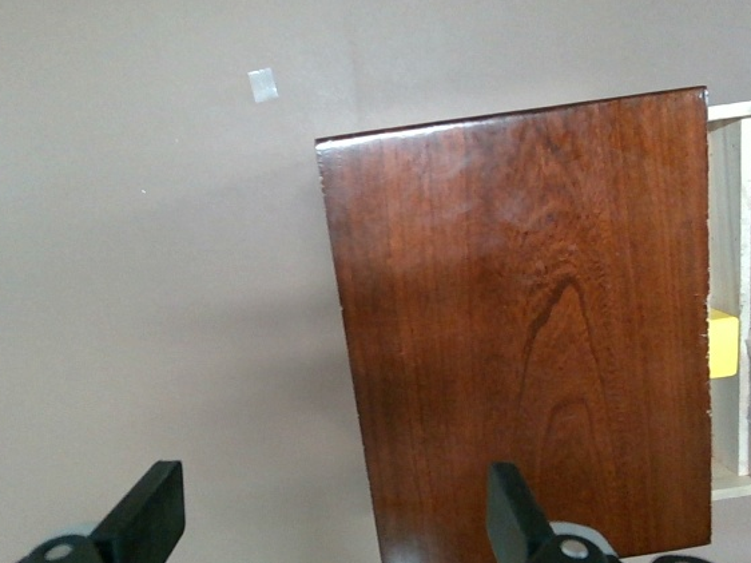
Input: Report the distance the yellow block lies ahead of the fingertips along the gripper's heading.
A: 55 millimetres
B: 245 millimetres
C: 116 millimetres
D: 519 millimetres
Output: B
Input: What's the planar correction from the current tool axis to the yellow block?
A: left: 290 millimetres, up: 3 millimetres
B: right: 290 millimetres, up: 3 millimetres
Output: B
